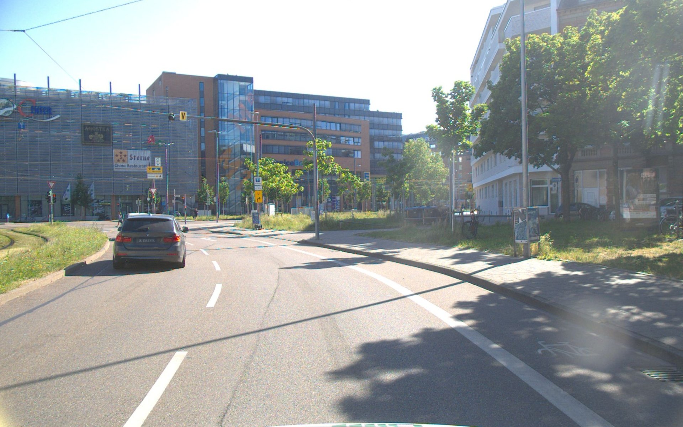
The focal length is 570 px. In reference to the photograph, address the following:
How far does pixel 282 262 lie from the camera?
1733 centimetres

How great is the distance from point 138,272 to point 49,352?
8.41m

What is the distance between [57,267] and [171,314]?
6721 millimetres

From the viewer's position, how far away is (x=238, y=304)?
30.8ft

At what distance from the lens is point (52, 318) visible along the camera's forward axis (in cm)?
822

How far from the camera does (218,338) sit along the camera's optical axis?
274 inches

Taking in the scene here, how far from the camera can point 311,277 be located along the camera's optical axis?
1304 centimetres

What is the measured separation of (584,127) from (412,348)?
20384 millimetres

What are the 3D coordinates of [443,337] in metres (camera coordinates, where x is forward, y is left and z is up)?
(7.00, -1.17, -1.48)

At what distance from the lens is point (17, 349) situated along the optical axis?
6.36m

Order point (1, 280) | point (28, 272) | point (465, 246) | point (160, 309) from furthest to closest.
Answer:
point (465, 246) > point (28, 272) > point (1, 280) > point (160, 309)

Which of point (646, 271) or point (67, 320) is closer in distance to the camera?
point (67, 320)

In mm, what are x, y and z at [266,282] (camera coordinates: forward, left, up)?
(12329, 1728, -1484)

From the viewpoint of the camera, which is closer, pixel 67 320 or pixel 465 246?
pixel 67 320

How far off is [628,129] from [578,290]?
53.1ft

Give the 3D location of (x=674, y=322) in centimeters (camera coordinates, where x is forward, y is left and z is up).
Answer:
(706, -402, -132)

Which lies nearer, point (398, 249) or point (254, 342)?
point (254, 342)

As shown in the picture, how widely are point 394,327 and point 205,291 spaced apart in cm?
466

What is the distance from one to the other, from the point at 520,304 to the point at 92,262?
1286cm

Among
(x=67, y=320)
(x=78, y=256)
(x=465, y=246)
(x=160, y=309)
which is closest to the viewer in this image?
(x=67, y=320)

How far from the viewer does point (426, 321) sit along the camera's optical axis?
26.2ft

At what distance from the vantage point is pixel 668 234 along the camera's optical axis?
61.0 ft

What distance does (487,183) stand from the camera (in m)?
73.1
